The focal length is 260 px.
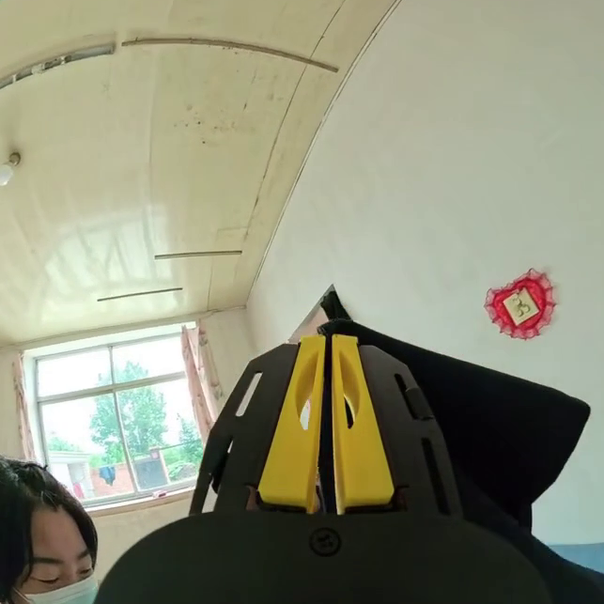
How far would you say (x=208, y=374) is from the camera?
3460 millimetres

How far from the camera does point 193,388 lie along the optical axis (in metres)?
3.43

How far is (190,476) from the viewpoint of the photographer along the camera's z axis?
2.95m

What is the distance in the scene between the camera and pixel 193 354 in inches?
144.54

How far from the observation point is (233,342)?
3.79m

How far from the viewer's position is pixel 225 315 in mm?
3994

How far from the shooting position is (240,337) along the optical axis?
3.86 m

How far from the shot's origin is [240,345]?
3800mm
